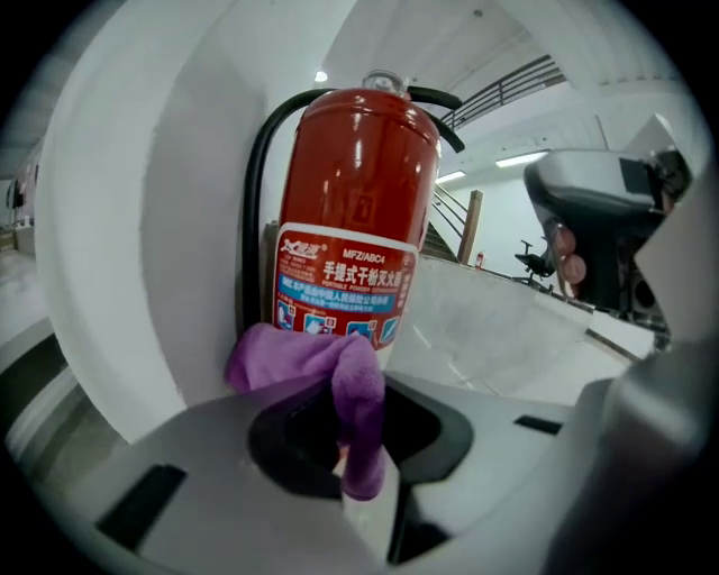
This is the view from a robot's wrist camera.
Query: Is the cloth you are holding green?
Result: No, it's purple.
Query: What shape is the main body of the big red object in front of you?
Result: Cylindrical, with a rounded top
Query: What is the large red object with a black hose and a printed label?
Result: It is a fire extinguisher.
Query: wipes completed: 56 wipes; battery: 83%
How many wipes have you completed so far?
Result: I have completed 56 wipes.
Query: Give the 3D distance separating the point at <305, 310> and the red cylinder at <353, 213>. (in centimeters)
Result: ~7.0 centimeters
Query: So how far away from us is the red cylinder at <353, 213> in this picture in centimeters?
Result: ~9.2 centimeters
